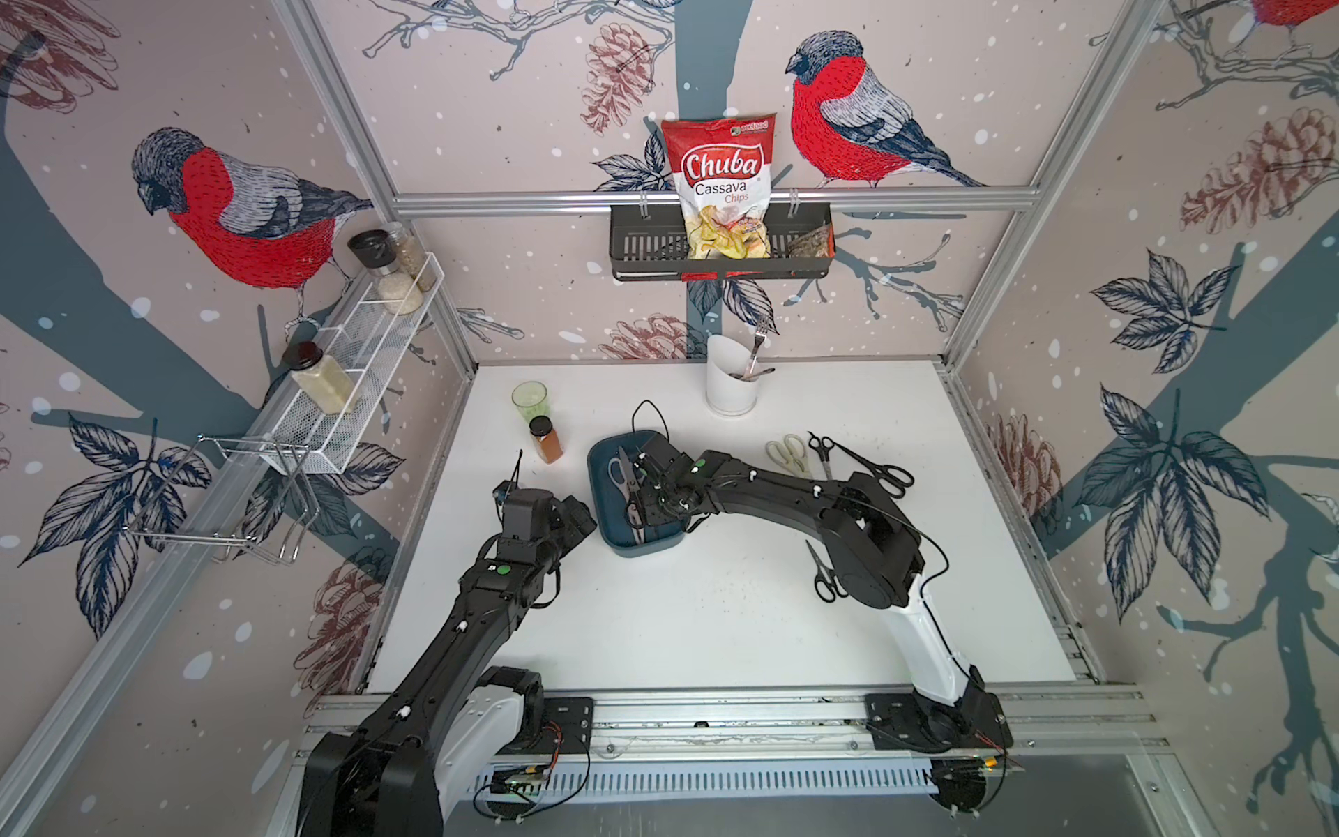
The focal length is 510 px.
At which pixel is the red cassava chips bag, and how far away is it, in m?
(722, 184), 0.835 m
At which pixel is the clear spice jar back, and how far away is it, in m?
(409, 255), 0.860 m
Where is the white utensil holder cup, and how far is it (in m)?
(731, 389), 1.060 m
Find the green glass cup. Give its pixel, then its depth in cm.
(531, 397), 111.5 cm
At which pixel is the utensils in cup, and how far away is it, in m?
(761, 323), 1.218 m
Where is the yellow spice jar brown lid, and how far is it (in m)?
(326, 381), 0.678 m
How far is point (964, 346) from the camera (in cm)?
121.9
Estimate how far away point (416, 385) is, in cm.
107.4
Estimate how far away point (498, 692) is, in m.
0.631
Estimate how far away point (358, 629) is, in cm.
86.3
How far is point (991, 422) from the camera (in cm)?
113.0
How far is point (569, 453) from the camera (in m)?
1.082
